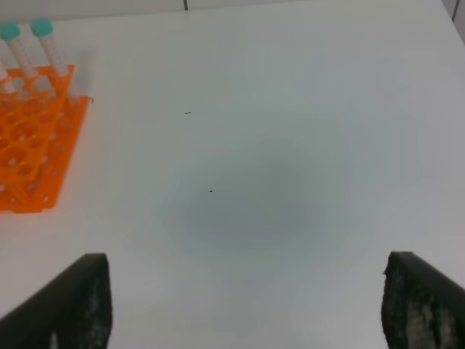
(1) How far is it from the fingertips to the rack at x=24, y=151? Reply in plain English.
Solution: Roughly 40 cm.
